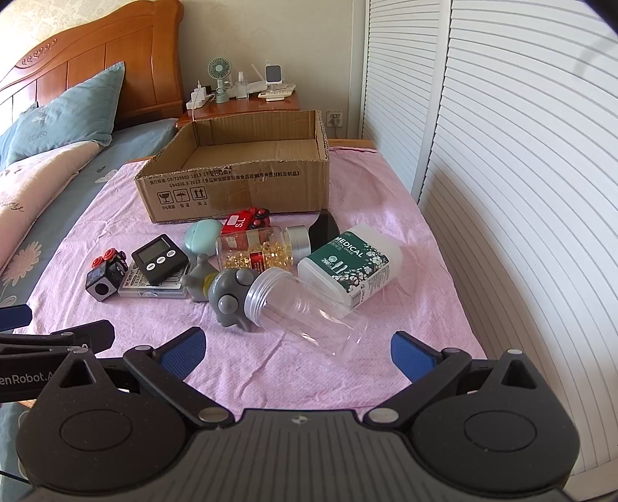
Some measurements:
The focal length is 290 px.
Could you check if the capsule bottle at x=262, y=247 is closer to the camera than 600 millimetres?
Yes

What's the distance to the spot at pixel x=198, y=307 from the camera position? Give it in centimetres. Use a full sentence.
The camera sees the spot at pixel x=198, y=307 at a depth of 27.1 centimetres.

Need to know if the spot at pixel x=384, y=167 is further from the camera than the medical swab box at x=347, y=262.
Yes

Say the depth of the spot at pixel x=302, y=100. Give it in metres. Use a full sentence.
Looking through the camera, the spot at pixel x=302, y=100 is about 1.256 metres away.

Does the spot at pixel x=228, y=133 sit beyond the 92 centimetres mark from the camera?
No

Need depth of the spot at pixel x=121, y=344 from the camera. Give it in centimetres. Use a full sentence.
From the lens, the spot at pixel x=121, y=344 is about 23.8 centimetres away.

